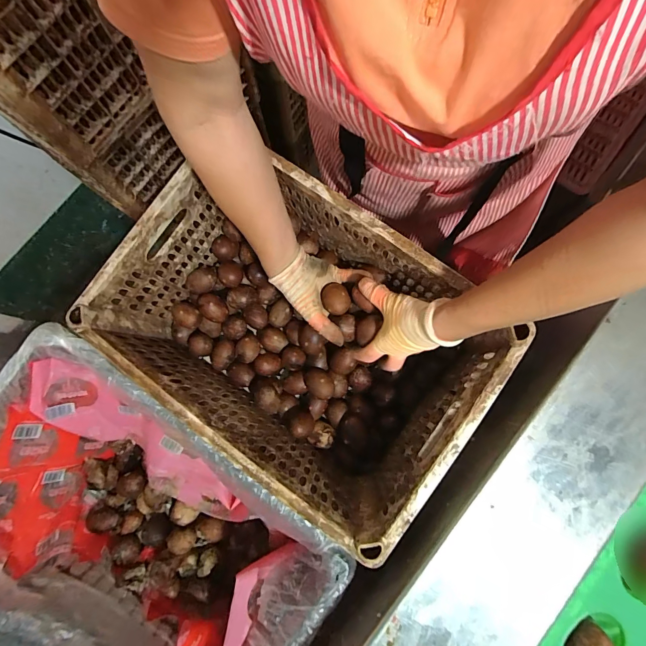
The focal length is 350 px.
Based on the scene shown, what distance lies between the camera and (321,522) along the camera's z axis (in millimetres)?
351

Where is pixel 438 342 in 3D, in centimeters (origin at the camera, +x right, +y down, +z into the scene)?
(12.0, 2.0, 35.8)

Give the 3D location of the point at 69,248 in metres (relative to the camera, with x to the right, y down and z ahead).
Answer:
(-0.804, -0.236, 1.093)

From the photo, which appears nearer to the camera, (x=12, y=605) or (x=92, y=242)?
(x=12, y=605)

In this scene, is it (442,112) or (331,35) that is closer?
(331,35)

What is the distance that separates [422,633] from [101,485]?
46.5cm

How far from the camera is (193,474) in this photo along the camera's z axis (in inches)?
17.75

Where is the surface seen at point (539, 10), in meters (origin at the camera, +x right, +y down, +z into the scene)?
(0.094, -0.136, 0.150)

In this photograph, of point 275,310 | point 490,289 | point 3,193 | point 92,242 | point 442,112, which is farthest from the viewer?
point 92,242

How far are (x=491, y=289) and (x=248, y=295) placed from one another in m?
0.353

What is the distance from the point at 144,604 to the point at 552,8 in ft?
2.337

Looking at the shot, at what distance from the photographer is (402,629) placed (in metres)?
0.305

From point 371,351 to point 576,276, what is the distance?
23.6cm

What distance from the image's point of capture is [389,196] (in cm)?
46.9

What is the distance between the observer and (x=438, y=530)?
0.332 metres

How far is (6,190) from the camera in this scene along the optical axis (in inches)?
33.37

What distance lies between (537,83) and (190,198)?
1.255 ft

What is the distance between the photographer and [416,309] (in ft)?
1.215

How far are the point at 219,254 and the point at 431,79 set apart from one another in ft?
1.344

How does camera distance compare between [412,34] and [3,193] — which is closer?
[412,34]

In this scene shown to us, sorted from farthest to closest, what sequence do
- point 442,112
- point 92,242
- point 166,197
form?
point 92,242 > point 166,197 > point 442,112

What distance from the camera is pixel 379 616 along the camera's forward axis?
12.32 inches

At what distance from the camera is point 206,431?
371mm
